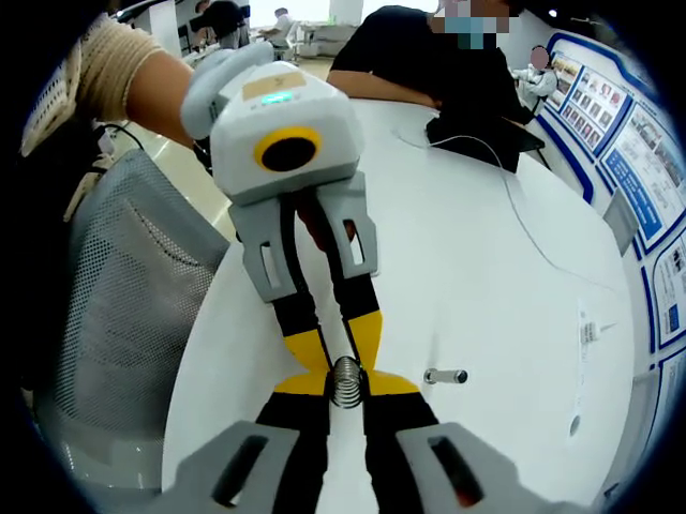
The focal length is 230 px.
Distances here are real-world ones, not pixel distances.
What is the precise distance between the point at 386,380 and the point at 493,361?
0.202 meters

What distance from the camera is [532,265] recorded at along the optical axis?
0.271 m

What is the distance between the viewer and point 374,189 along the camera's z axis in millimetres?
297

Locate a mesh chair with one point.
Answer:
(130,278)

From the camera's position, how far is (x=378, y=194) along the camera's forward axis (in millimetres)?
294

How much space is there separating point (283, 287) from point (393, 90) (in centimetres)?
56.0

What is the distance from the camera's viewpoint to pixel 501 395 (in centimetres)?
18.5

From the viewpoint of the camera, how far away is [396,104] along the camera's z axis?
1.471 ft

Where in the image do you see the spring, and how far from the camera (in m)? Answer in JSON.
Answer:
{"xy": [345, 381], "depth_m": 0.104}

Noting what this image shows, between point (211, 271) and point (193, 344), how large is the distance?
0.093 m

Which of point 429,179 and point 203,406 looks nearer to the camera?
point 203,406

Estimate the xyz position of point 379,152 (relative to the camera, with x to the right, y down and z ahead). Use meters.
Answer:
(0.054, -0.184, 0.339)

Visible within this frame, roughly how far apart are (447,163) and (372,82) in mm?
288

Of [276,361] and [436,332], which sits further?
[436,332]

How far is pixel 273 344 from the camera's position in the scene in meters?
0.198

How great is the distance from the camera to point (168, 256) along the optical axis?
0.203m

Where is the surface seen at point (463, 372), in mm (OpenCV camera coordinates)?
(91, 85, 145)

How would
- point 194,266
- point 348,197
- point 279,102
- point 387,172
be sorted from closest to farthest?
point 279,102
point 348,197
point 194,266
point 387,172

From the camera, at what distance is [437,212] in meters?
0.290
